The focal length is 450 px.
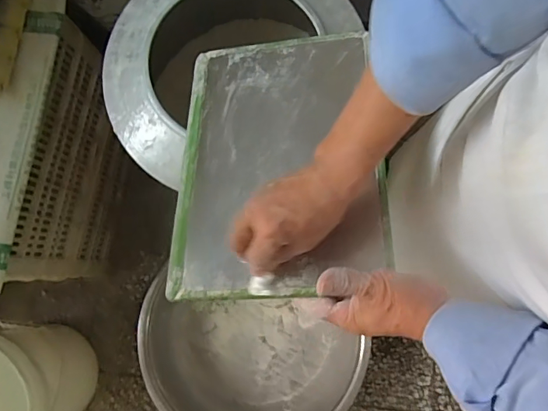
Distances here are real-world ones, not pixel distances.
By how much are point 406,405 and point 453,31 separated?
1.148m

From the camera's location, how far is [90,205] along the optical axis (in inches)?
40.71

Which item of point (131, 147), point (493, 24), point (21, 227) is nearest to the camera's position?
point (493, 24)

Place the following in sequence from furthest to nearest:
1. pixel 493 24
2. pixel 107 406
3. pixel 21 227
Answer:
pixel 107 406
pixel 21 227
pixel 493 24

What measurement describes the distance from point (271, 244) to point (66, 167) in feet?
2.203

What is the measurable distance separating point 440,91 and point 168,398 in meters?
1.051

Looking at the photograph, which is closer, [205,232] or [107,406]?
[205,232]

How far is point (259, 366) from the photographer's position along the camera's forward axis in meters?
1.245

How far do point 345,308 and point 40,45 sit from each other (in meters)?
0.662

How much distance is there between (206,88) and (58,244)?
1.822 ft

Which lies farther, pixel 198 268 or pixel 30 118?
pixel 30 118

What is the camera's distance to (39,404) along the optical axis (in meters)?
0.924

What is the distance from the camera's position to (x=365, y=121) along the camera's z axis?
0.352 metres

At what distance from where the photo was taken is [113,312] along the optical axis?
1.245 meters

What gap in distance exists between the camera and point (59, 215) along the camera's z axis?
90.8 cm

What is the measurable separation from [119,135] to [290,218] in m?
0.314

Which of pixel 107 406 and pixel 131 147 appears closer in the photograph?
pixel 131 147

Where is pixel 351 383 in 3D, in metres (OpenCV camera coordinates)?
(0.181, 0.414, 1.063)

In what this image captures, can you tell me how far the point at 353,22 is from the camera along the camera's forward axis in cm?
58.3

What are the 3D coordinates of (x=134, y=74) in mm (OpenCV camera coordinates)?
(-177, -168, 568)

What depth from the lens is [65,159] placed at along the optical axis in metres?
0.888

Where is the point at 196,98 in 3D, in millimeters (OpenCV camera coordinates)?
(-97, -136, 563)

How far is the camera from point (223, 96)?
21.75 inches
